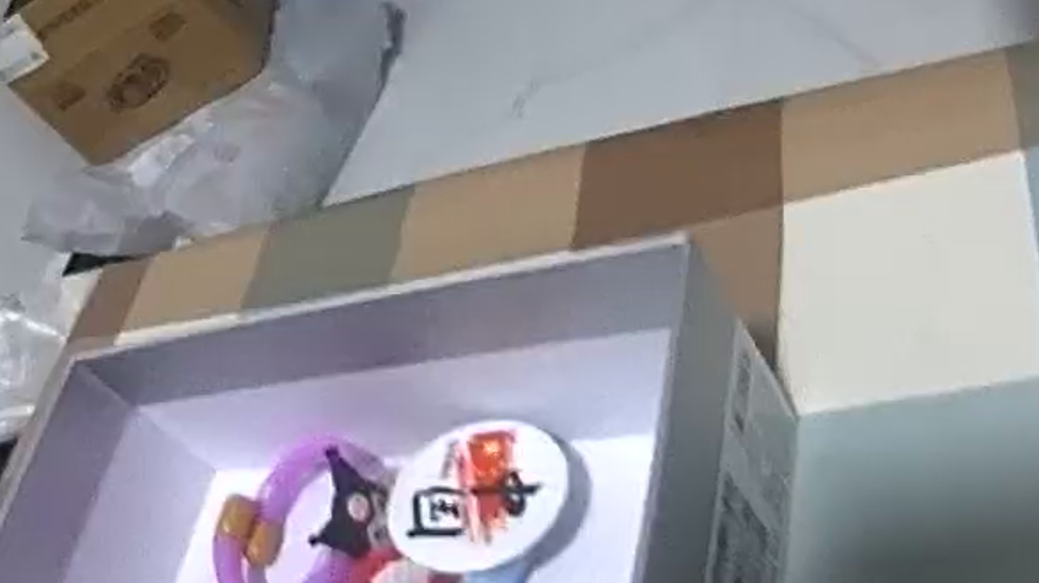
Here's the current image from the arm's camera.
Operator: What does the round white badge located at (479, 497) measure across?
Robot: 1.7 inches.
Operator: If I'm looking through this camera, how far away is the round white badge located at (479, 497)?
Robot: 9.4 inches.
